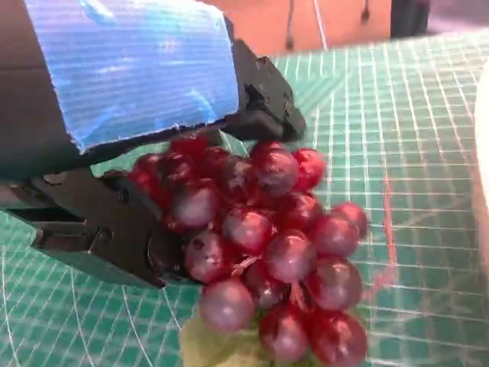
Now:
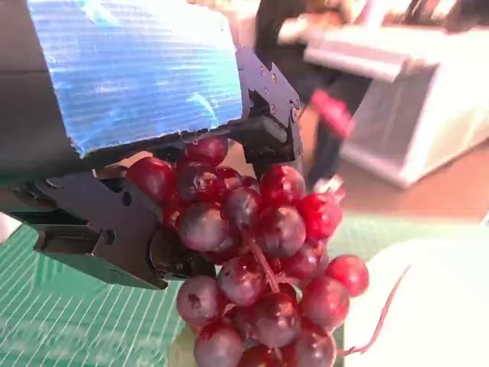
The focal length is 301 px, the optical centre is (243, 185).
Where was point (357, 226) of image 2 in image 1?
[462, 47]
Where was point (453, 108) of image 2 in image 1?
out of view
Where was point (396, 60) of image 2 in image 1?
out of view
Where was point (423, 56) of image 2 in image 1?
out of view
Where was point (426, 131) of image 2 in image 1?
out of view
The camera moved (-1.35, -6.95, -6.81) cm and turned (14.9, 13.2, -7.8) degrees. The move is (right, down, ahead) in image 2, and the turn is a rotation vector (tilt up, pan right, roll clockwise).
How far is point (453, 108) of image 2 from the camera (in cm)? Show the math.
Same point in image 1: out of view, so can't triangulate
Depth ≈ 147.1 cm
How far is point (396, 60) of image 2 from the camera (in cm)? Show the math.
Same point in image 1: out of view, so can't triangulate
Depth ≈ 121.4 cm
